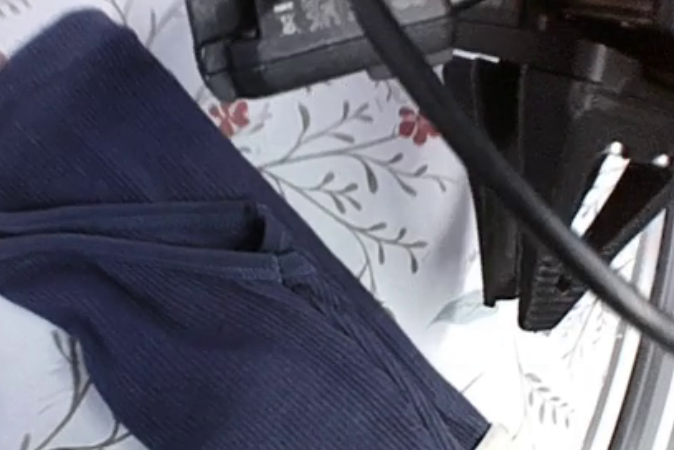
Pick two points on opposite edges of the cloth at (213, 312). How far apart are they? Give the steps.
Actual size: about 8.6 cm
Edges: (111, 406), (308, 226)
Size in pixels = sqrt((308 - 111)^2 + (406 - 226)^2) = 267 px
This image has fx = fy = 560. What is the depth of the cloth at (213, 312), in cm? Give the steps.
Distance from the camera = focal length * actual size / size in pixels = 560 * 8.6 / 267 = 18.0 cm
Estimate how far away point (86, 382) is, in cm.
16.8
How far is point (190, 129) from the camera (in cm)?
18.7
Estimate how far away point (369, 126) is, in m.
0.209
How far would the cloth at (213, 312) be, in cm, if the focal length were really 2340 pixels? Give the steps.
Distance from the camera = focal length * actual size / size in pixels = 2340 * 8.6 / 267 = 75.4 cm
